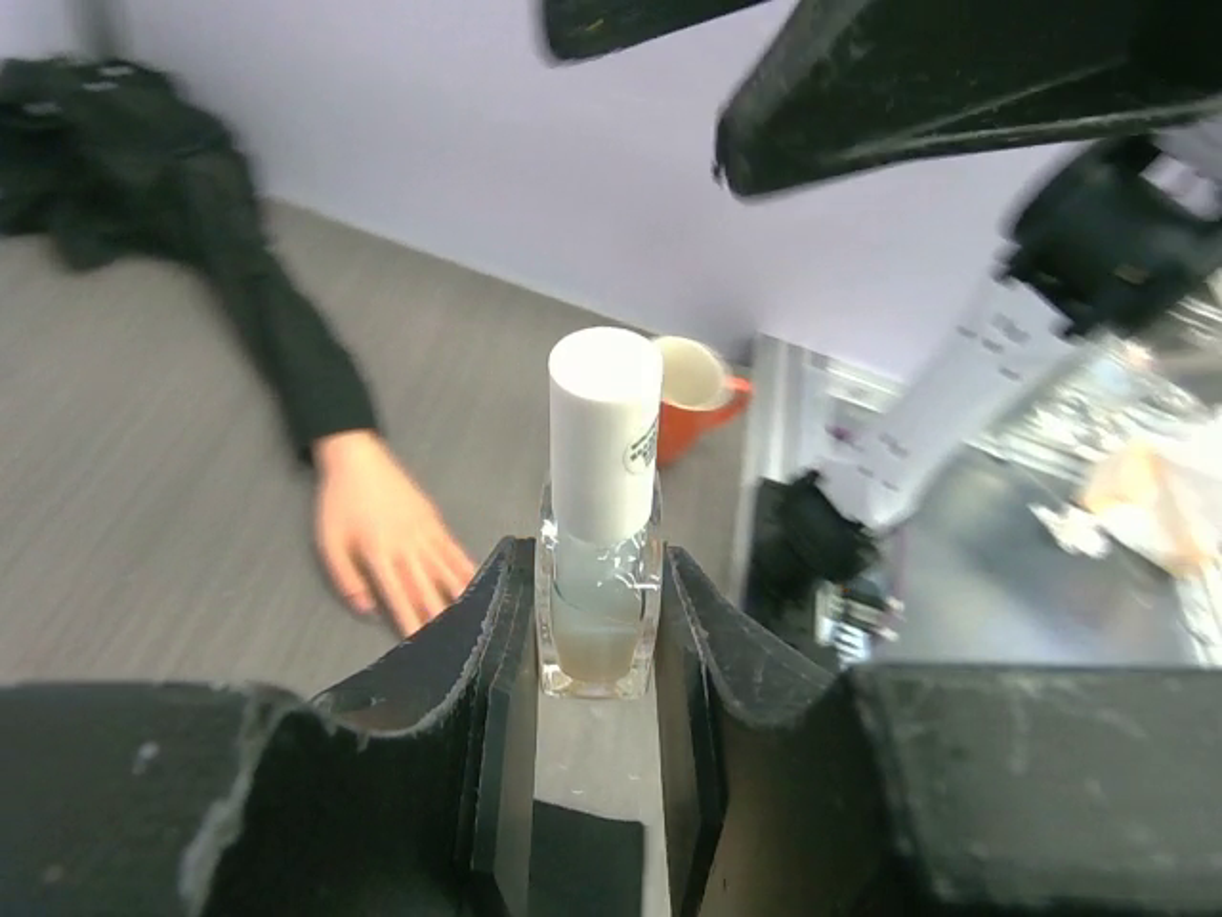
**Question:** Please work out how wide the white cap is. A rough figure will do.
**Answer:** 15 mm

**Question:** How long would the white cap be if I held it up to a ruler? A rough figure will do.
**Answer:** 33 mm

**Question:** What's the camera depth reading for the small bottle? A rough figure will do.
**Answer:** 111 mm

